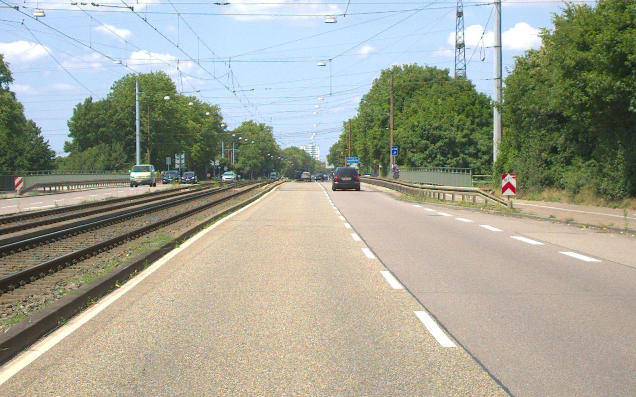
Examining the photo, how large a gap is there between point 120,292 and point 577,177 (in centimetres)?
4428

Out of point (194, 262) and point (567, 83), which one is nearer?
point (194, 262)

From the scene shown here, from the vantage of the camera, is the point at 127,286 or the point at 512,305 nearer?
the point at 512,305

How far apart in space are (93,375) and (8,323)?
2.91m

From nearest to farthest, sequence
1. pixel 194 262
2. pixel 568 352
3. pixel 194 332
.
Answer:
pixel 568 352 → pixel 194 332 → pixel 194 262

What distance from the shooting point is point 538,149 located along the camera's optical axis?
6358cm

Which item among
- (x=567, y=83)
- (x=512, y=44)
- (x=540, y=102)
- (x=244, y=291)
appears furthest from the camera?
(x=512, y=44)

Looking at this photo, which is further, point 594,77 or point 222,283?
point 594,77

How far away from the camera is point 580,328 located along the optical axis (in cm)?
1401

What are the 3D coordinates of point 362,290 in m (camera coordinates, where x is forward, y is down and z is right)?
(17.87, 1.13, 0.55)

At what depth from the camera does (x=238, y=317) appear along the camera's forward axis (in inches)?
576

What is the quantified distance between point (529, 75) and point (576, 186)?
5895mm

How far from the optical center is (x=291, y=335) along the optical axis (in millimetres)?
13047

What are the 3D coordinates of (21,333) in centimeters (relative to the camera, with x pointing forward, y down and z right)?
(1189, 111, -244)

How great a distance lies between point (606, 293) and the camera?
58.9 ft

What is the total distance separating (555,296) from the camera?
1729 centimetres

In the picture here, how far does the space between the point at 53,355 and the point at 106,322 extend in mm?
2502

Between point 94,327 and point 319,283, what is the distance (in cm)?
562

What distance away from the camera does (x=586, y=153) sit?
59.1 metres

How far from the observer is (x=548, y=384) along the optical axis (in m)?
10.3

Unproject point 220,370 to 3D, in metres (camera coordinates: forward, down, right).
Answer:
(10.86, 1.28, -0.73)

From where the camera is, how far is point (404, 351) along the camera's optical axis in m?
12.1

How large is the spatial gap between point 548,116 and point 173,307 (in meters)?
51.1
